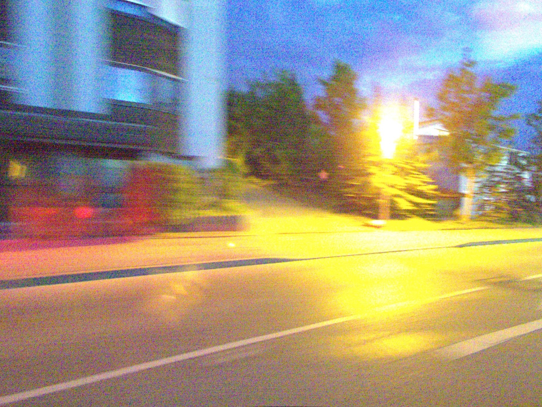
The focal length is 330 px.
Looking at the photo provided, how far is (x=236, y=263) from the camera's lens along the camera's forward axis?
738cm

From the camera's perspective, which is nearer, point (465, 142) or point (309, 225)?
point (309, 225)

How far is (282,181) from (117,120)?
13501mm

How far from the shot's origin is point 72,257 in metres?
7.01

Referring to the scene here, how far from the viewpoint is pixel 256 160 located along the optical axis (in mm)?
25701

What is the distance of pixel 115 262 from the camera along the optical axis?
265 inches

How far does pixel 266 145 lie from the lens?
78.5 feet

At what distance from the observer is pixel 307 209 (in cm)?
1683

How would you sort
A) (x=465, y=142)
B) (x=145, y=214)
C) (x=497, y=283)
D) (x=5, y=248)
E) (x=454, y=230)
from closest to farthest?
(x=497, y=283) < (x=5, y=248) < (x=145, y=214) < (x=454, y=230) < (x=465, y=142)

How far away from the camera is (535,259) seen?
882 cm

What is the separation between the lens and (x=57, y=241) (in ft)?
27.4

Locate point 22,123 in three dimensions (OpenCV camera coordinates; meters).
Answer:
(-6.61, -2.04, 9.30)

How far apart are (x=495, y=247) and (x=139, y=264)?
11438mm

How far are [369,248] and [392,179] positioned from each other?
6509mm

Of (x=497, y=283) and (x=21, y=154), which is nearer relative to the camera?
(x=497, y=283)

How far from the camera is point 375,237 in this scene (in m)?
12.0

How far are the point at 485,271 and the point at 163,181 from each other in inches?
321

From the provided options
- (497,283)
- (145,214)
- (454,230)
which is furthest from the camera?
(454,230)

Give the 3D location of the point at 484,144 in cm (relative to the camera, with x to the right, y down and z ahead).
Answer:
(1156, -308, 1745)

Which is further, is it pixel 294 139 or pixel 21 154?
pixel 294 139

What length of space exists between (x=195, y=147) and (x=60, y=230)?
16.9ft

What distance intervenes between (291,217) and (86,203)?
7859 millimetres

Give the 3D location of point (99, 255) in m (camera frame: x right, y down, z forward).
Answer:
(-3.62, 1.06, 7.26)
